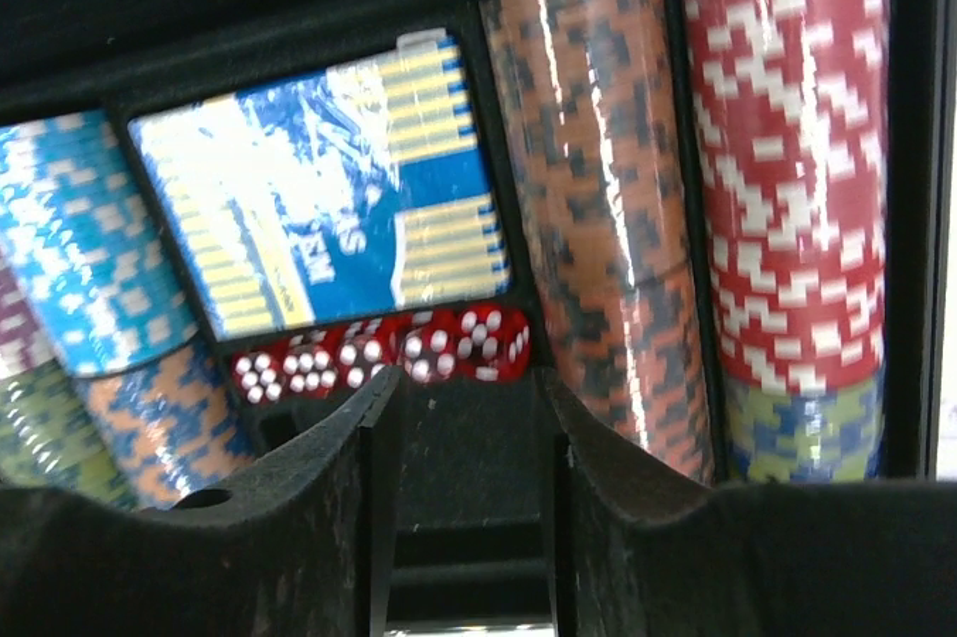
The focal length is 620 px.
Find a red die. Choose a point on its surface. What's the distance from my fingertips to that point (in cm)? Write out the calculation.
Where the fingertips would meet: pixel (471, 378), depth ≈ 14.9 cm
Red die: pixel (496, 331), depth ≈ 17.1 cm
Forward = object depth - fingertip depth = 17.1 - 14.9 = 2.2 cm
Right of the fingertips ≈ 0.6 cm
Down from the fingertips ≈ -1.0 cm
Distance = sqrt(forward^2 + right^2 + down^2) = sqrt(2.2^2 + 0.6^2 + (-1.0)^2) = 2.5 cm
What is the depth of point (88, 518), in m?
0.037
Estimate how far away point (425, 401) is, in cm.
20.9
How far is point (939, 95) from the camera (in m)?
0.129
